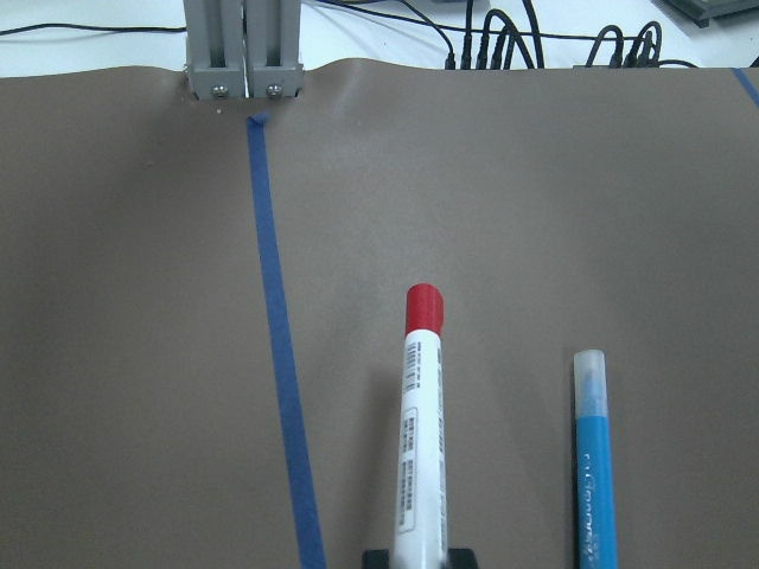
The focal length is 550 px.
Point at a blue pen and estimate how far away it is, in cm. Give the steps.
Location: (597, 532)
Edges: (576, 460), (609, 458)
Size in the image = sqrt((609 - 576)^2 + (460 - 458)^2) = 33 px
Real size ≈ 1.5 cm
Depth = focal length * real size / size in the image = 550 * 1.5 / 33 = 25.0 cm
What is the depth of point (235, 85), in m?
0.335
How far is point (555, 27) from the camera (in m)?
0.631
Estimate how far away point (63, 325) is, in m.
0.261
